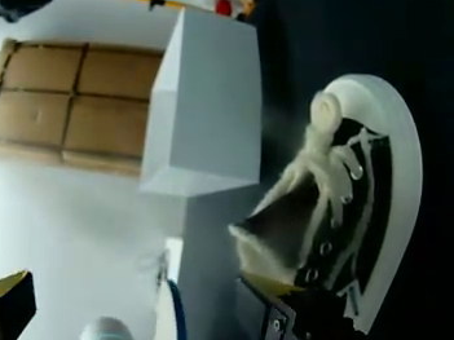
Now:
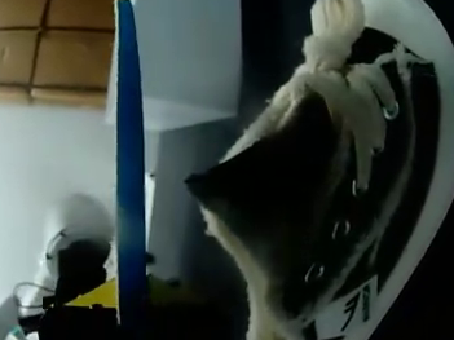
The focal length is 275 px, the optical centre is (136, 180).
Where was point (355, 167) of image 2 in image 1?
[331, 210]
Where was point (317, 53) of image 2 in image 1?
[312, 140]
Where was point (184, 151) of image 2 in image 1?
[212, 214]
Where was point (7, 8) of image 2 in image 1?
[40, 70]
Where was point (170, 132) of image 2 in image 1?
[197, 197]
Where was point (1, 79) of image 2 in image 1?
[34, 139]
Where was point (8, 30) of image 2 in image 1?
[41, 92]
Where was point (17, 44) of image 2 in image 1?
[50, 107]
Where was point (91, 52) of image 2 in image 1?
[120, 119]
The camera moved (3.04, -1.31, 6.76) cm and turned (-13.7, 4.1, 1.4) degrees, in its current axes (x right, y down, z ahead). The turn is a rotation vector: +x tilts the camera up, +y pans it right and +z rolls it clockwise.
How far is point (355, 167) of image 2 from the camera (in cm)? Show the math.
In image 1: (331, 210)
Lens distortion: too large to triangulate
Depth ≈ 7.3 cm
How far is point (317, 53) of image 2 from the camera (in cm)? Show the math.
In image 1: (312, 140)
Lens distortion: too large to triangulate
Depth ≈ 9.0 cm
